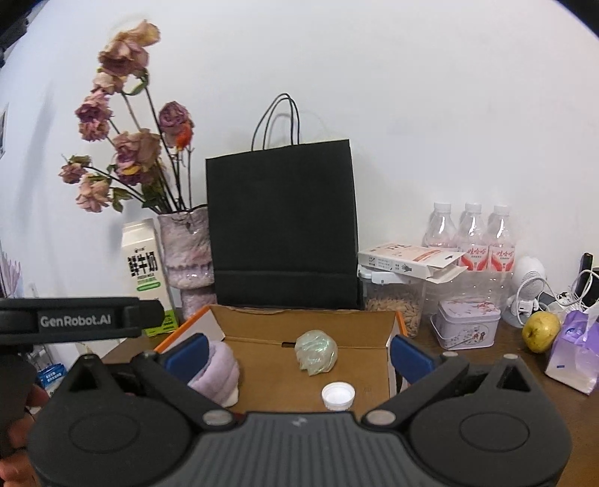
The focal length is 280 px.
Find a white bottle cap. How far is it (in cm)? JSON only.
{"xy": [338, 396], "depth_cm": 31.1}
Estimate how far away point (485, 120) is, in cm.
37.7
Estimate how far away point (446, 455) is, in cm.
4.0
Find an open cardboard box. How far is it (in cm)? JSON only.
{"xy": [374, 369], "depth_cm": 38.1}
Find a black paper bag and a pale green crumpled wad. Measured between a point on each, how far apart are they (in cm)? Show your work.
Black paper bag: pixel (283, 225), depth ≈ 42.9 cm
Pale green crumpled wad: pixel (316, 351), depth ≈ 36.1 cm
Difference across the image ≈ 18.5 cm
Depth difference = 42.9 − 36.1 = 6.8 cm
Straight-line distance = √(difference across the image² + depth difference²) = √(18.5² + 6.8²) = 19.7 cm
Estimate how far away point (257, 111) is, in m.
0.48
